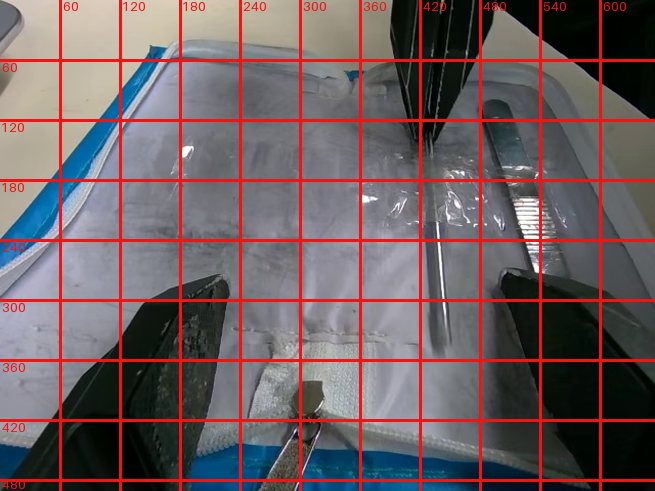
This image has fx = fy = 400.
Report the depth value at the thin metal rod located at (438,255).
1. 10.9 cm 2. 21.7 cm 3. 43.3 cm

1

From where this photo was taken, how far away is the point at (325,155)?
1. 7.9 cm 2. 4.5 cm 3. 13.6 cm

3

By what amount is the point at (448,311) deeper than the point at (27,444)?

2.3 cm.

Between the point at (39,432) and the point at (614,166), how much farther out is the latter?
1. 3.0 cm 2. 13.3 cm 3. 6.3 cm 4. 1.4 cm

3

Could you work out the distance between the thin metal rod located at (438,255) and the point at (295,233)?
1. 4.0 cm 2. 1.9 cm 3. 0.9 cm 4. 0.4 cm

1

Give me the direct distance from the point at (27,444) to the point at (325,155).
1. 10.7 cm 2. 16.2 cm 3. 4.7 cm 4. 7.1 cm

1

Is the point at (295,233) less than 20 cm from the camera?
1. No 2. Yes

2

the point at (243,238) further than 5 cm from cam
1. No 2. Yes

2

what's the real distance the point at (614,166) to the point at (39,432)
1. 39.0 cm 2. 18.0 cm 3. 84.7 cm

2

